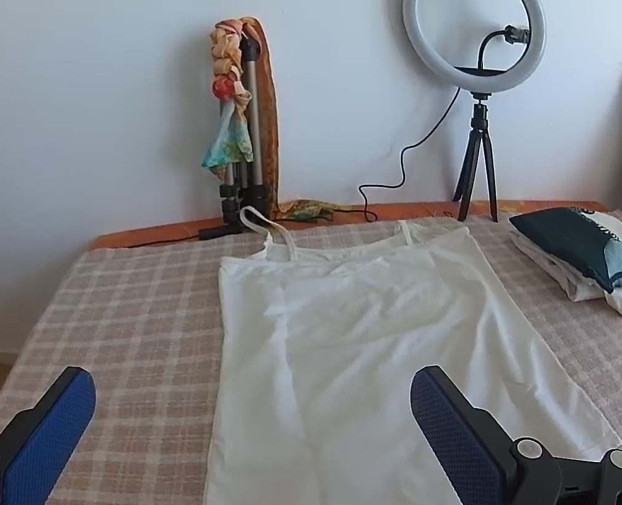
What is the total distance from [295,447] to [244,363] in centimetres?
10.1

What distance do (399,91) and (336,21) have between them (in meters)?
0.160

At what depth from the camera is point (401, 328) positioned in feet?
1.262

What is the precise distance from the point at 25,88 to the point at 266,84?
426 mm

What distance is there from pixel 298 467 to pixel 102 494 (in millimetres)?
157

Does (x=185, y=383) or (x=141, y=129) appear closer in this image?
(x=185, y=383)

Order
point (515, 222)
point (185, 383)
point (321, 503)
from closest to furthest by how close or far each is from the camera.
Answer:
point (321, 503) → point (185, 383) → point (515, 222)

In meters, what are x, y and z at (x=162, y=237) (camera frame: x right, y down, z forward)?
(-0.247, -0.026, 0.594)

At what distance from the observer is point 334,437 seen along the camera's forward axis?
0.273 meters

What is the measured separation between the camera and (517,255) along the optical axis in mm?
524

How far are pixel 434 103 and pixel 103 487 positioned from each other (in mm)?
714

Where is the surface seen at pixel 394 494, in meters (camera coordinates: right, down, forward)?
(0.067, 0.173, 0.228)

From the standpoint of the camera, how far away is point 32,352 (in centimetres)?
34.5

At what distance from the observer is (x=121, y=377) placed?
1.072ft

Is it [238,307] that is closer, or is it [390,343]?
[390,343]

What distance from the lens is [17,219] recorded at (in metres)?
0.574

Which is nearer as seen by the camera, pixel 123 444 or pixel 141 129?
pixel 123 444

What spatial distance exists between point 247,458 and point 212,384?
0.094 metres

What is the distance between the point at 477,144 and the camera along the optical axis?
59.1 cm

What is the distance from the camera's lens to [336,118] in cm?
60.5

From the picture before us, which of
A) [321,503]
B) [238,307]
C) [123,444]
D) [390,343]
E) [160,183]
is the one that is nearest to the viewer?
[321,503]

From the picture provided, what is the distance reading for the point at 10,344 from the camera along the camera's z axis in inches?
28.09

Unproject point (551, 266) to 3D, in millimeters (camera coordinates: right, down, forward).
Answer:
(352, 18, 467)
